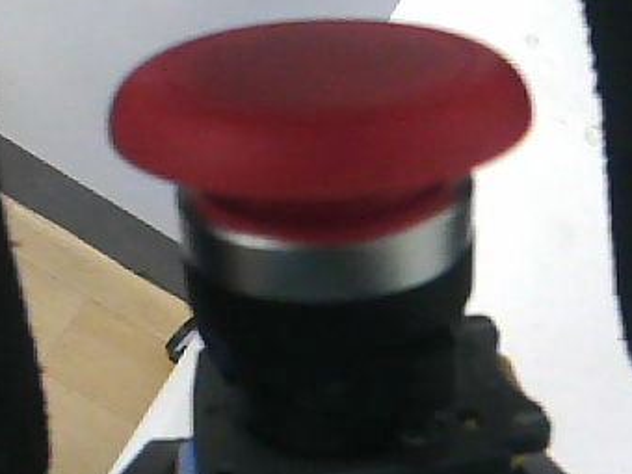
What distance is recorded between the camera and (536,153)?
552 mm

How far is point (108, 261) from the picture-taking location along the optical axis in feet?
4.167

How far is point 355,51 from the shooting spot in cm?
8.6

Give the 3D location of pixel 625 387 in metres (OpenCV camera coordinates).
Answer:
(0.166, 0.081, 0.485)

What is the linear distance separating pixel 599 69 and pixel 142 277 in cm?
122.1

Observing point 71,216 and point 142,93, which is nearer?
point 142,93

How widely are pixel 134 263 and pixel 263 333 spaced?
1203 millimetres

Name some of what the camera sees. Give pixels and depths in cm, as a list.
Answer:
- red button (318, 93): 7.7 cm

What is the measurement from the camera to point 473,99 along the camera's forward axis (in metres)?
0.078

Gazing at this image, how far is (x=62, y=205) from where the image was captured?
1227 mm

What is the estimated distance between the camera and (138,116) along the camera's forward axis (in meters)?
0.079

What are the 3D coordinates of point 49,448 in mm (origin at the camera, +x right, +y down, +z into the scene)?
(-27, 22, 94)

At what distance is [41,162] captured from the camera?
1172 millimetres

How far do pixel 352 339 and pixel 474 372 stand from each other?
0.076 feet

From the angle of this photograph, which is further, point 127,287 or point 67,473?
point 127,287

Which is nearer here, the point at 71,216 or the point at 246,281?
the point at 246,281

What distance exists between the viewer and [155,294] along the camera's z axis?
127.2cm

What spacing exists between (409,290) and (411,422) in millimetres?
17
